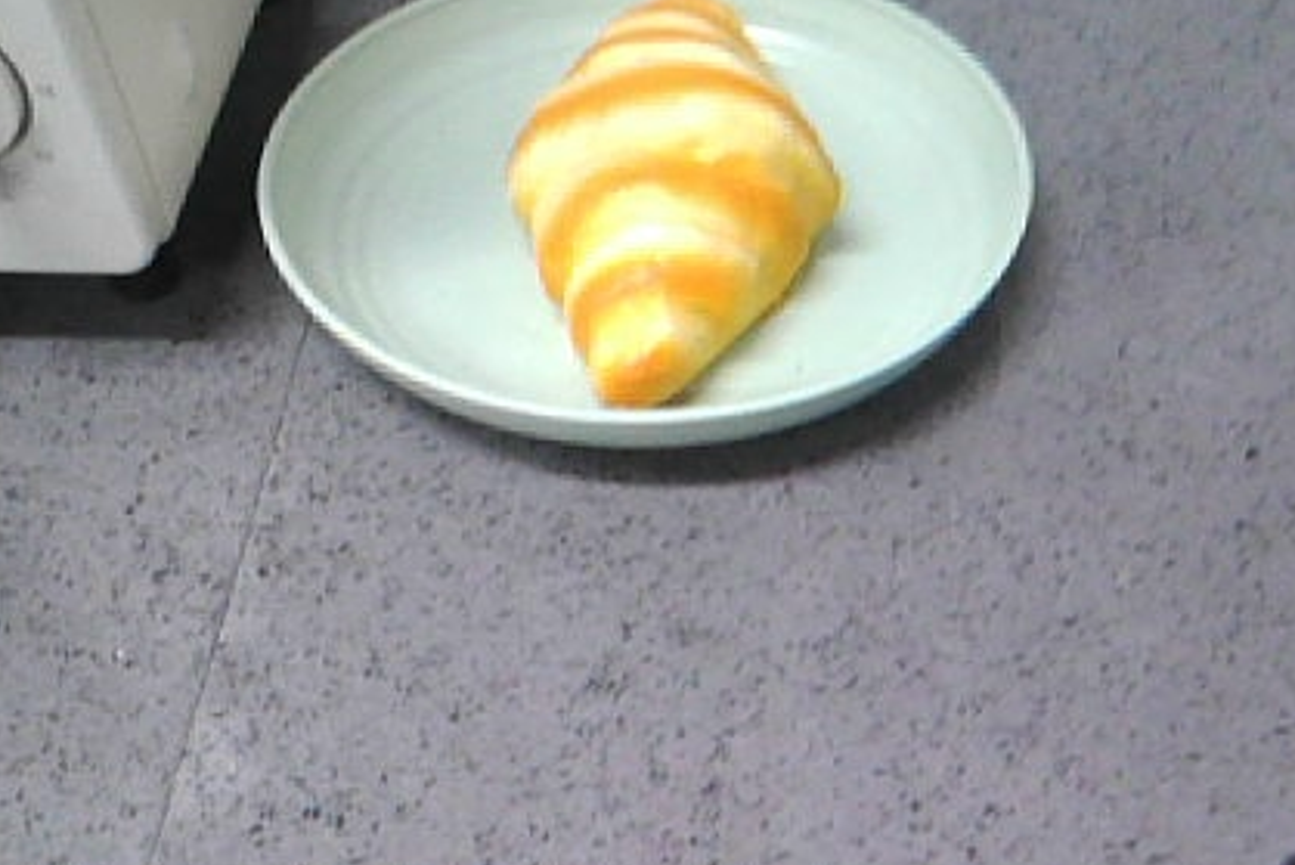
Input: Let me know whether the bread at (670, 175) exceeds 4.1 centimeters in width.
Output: yep
